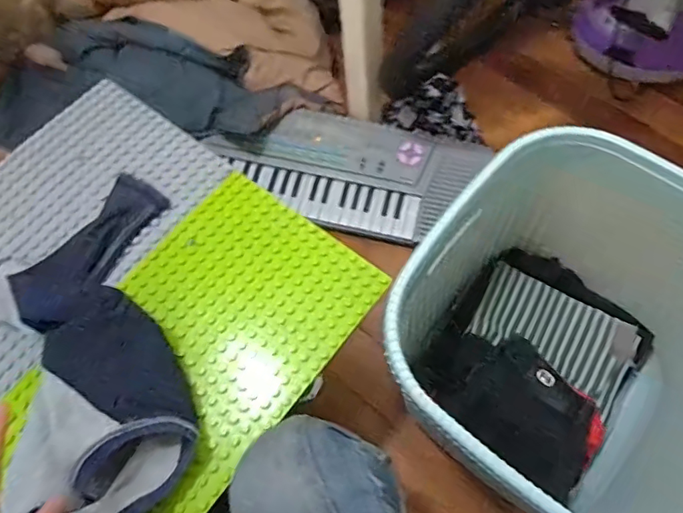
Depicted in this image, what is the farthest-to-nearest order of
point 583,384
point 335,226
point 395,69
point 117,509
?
point 395,69, point 335,226, point 583,384, point 117,509

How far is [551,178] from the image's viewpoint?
2.563ft

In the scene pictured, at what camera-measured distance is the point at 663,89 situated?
103.7 cm

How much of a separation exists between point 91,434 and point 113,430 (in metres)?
0.019

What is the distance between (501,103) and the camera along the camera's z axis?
1.040 metres

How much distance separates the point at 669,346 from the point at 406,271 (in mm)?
501

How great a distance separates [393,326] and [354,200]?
0.465 m

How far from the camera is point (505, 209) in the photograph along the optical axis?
2.644 ft

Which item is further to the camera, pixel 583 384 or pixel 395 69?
pixel 395 69

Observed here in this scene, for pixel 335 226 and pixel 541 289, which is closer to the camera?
pixel 541 289

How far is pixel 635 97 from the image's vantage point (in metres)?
1.043

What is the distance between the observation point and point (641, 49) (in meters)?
0.987

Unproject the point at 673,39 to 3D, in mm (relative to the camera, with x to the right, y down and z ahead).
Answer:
(626, -407, 962)

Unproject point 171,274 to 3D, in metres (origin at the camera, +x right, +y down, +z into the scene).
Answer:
(-0.197, 0.022, 0.623)

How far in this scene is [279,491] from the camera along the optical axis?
0.386 meters

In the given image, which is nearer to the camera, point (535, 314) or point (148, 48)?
point (535, 314)

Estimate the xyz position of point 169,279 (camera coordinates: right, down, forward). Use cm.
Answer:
(-19.9, 2.7, 62.2)

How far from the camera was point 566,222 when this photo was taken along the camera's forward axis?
81.3 cm

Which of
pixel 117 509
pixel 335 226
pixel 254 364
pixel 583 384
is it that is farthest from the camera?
pixel 335 226

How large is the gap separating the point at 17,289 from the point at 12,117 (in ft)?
2.024

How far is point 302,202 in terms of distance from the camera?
972mm

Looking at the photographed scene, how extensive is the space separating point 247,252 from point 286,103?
457mm

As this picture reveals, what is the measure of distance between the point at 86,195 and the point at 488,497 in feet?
2.303
